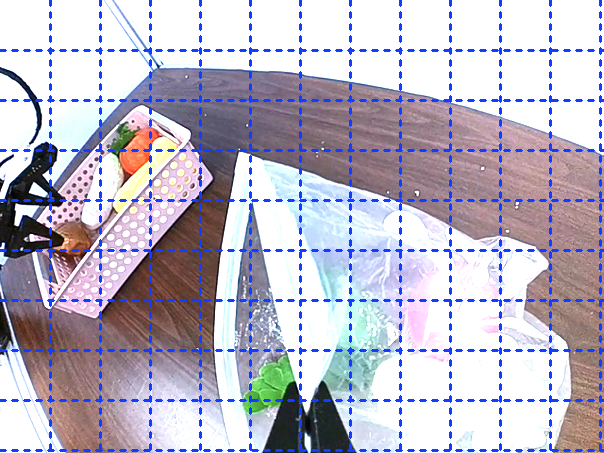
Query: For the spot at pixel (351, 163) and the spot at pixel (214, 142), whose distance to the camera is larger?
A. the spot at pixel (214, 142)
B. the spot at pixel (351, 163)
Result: A
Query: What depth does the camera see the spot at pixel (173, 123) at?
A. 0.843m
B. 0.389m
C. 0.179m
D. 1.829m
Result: B
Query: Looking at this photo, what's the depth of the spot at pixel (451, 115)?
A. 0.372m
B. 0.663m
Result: A
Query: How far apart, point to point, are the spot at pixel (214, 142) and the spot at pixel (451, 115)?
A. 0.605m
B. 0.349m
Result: B
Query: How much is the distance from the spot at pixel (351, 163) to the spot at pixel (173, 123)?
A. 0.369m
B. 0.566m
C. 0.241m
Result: C
